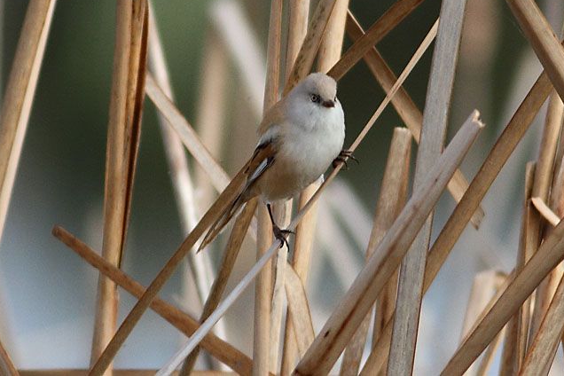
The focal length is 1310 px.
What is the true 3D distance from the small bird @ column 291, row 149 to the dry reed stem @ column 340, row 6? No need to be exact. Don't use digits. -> Eleven centimetres.
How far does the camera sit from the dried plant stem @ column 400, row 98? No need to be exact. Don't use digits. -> Eighty-five centimetres.
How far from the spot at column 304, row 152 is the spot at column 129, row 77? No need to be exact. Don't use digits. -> Fourteen centimetres.
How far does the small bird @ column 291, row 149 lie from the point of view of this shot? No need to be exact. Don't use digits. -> Eighty-seven centimetres.
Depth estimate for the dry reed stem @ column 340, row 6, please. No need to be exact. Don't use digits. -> Eighty-two centimetres.
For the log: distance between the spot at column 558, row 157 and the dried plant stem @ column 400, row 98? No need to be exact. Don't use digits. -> Eleven centimetres.
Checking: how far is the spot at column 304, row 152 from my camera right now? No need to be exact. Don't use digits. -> Eighty-seven centimetres.
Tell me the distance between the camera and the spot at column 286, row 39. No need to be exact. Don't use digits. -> Eighty-one centimetres.
